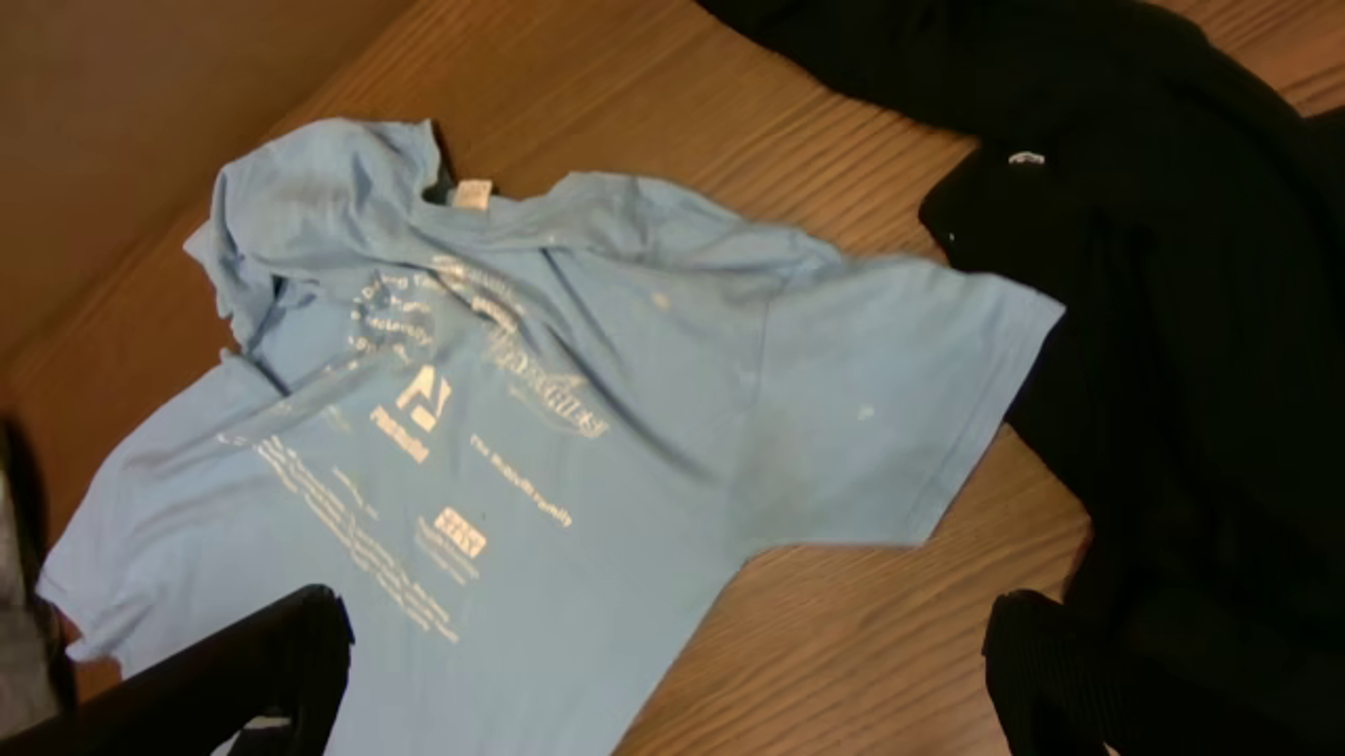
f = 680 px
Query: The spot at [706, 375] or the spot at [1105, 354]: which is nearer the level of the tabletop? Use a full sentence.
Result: The one that's lower is the spot at [706, 375].
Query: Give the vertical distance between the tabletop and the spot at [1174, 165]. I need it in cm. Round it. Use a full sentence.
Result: The spot at [1174, 165] is 4 cm above the tabletop.
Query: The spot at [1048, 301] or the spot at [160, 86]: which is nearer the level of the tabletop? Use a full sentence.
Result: The one that's lower is the spot at [1048, 301].
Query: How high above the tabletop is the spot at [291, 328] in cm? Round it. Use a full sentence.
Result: Relative to the tabletop, the height of the spot at [291, 328] is 0 cm.
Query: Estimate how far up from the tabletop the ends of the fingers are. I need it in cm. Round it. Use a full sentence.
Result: To bring its tips level with the tabletop, the hand must descend 33 cm.
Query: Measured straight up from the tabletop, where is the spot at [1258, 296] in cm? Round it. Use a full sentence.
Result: The spot at [1258, 296] is 3 cm above the tabletop.
